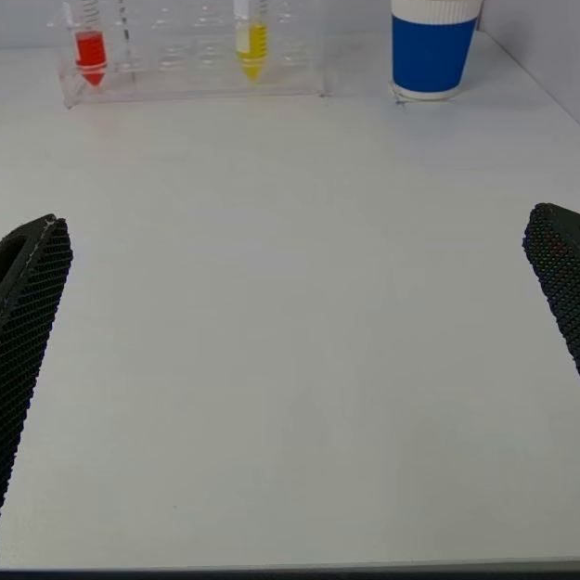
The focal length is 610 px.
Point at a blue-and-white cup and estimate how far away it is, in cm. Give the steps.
Position in the image: (418, 58)
Edge pixels: (392, 35), (471, 35)
Apparent span = 471 - 392 = 79 px
True span ≈ 6.4 cm
Depth = focal length × true span / apparent span = 610 × 6.4 / 79 = 49.4 cm
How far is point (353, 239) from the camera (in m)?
0.369
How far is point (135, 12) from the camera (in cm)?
67.5
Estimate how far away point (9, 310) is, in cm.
9.6
